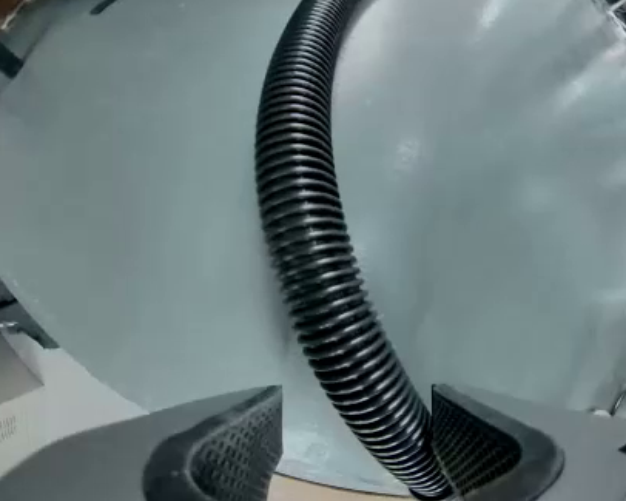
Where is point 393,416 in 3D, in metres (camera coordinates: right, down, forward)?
(0.029, 0.065, 0.073)

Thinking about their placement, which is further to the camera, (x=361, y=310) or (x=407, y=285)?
(x=407, y=285)

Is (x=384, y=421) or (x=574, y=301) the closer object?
(x=384, y=421)

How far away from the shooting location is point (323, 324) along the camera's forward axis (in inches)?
3.34

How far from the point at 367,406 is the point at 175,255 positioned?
0.427 ft

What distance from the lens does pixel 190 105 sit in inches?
5.71

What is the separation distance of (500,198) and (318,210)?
0.127 metres

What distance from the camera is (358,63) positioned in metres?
0.144

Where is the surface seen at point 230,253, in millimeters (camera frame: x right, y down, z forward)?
(-47, 1, 133)

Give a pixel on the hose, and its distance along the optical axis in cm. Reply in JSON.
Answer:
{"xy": [315, 241], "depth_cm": 9.0}

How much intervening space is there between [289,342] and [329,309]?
0.175 feet

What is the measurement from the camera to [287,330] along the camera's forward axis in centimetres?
12.6

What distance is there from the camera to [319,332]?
0.280 ft

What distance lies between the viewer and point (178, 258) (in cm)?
13.3

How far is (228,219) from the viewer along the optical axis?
13.5 cm

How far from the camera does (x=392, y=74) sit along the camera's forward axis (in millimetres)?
141

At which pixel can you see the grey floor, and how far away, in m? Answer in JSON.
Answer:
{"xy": [515, 191], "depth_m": 0.123}

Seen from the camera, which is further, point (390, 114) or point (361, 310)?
point (390, 114)

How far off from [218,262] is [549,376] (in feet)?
0.817
